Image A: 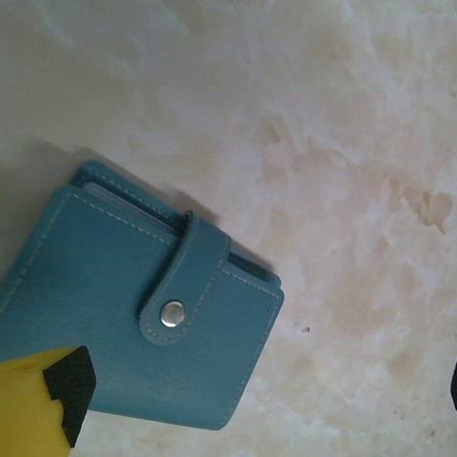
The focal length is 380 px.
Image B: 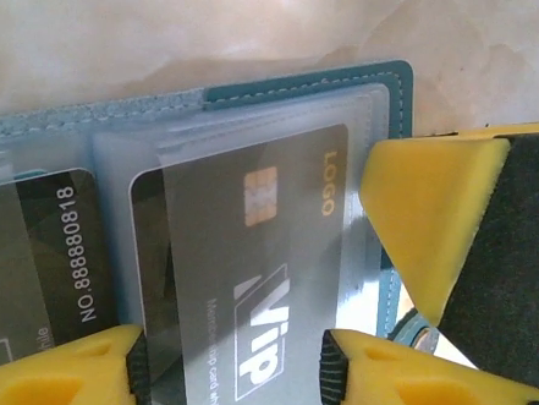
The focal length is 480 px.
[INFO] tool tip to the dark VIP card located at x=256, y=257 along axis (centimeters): 1.6
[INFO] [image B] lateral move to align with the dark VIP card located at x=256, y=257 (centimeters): 0.4 right
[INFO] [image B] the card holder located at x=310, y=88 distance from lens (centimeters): 11.1
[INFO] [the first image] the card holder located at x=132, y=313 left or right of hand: left
